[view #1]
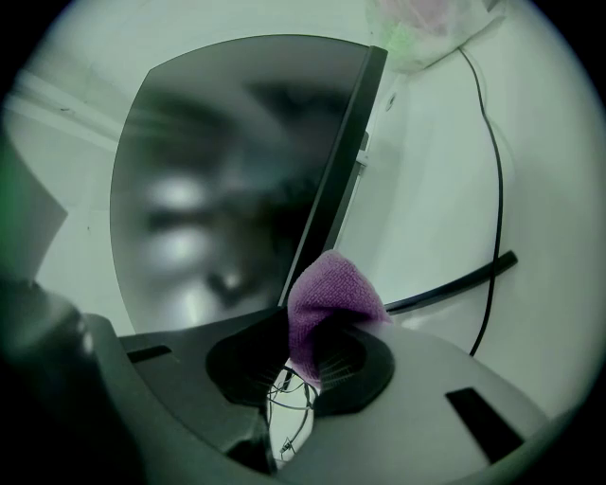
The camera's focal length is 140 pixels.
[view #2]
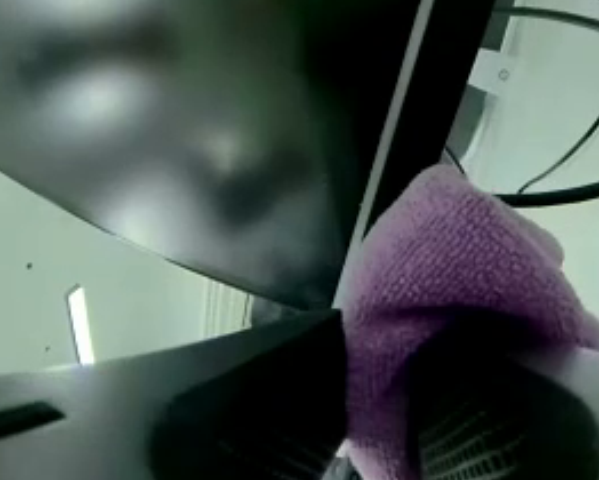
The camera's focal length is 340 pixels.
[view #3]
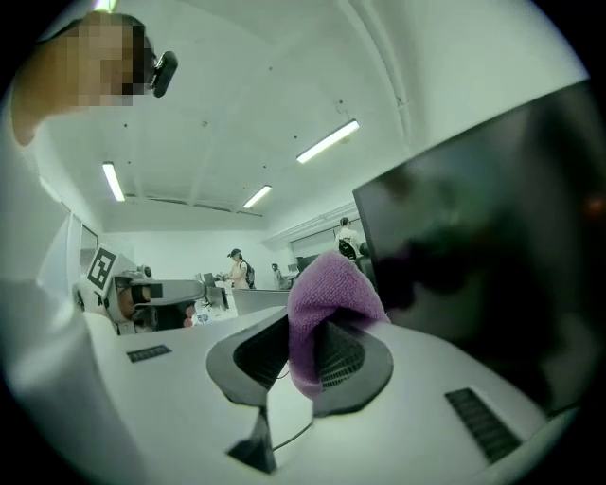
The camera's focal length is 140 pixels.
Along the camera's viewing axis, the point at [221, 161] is 276.0 cm out.
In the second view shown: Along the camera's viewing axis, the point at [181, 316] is 495.9 cm out.
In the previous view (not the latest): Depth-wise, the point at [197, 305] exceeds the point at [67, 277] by 112.9 cm.
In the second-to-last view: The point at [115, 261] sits 432.9 cm from the camera.
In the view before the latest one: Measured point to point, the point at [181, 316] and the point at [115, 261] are 117.4 cm apart.
